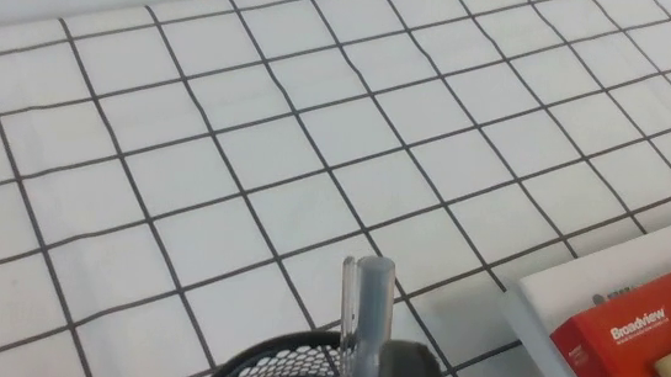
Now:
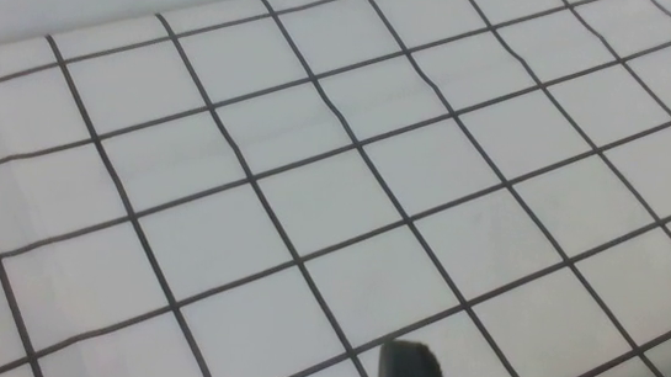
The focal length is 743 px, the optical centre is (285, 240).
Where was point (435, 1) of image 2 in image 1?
[365, 7]
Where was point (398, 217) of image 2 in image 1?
[321, 166]
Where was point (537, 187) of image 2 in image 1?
[428, 151]
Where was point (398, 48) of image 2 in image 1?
[333, 42]
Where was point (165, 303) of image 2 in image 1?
[142, 217]
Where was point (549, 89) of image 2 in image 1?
[447, 79]
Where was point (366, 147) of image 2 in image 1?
[301, 114]
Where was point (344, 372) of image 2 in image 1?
[271, 271]
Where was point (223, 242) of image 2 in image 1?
[188, 177]
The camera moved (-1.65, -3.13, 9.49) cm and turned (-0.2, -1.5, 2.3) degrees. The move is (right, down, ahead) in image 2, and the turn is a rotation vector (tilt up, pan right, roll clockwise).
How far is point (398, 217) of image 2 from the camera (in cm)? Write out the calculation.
Match in image 1: (321, 166)
Lens distortion: small
Corrected for the turn = (321, 166) rotated by (0.2, 1.5, -2.3) degrees = (337, 161)
Parallax in x = 337 - 398 = -61 px
Pixels from centre = 337 - 285 = 52 px
Depth = (focal length · move right - pixels from centre · move ahead) / parallax = (743 · (-1.65) - 52 · 9.49) / (-61) = (-1225.95 - 493.48) / (-61) = -1719.43 / (-61) = 28.2 cm
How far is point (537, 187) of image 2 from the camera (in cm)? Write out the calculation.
Match in image 1: (428, 151)
Lens distortion: small
Corrected for the turn = (428, 151) rotated by (0.2, 1.5, -2.3) degrees = (445, 142)
Parallax in x = 445 - 537 = -92 px
Pixels from centre = 445 - 285 = 160 px
Depth = (focal length · move right - pixels from centre · move ahead) / parallax = (743 · (-1.65) - 160 · 9.49) / (-92) = (-1225.95 - 1518.4) / (-92) = -2744.35 / (-92) = 29.8 cm
